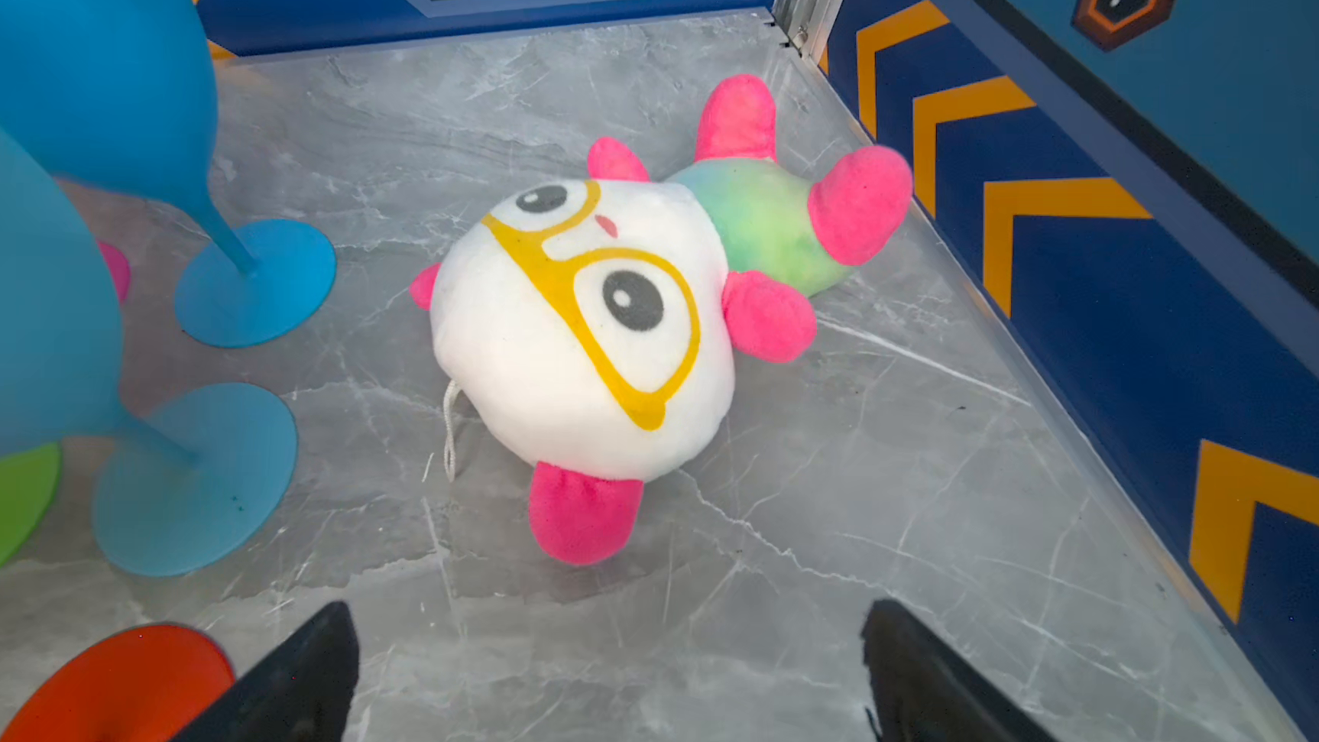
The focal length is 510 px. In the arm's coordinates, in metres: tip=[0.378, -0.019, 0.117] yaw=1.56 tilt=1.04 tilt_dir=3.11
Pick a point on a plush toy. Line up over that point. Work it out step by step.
Plush toy: at (594, 307)
Where the gripper would land: (595, 658)
Error right in the image ≈ -0.002 m
Error up in the image ≈ 0.087 m
Image right, in the arm's axes = (cos(yaw), sin(yaw)) = (cos(1.56), sin(1.56)) = (0.011, 1.000)
Image up, in the arm's axes = (-sin(yaw), cos(yaw)) = (-1.000, 0.011)
Move = error right * image right + error up * image up = -0.002 * (0.011, 1.000) + 0.087 * (-1.000, 0.011) = (-0.087, -0.001) m
New position = tip + move = (0.378, -0.019) + (-0.087, -0.001) = (0.291, -0.020) m
Length of the move = sqrt((-0.087)^2 + (-0.001)^2) = 0.087 m
Lined up before moving (within 0.02 m)? 0.087 >= 0.02, so no
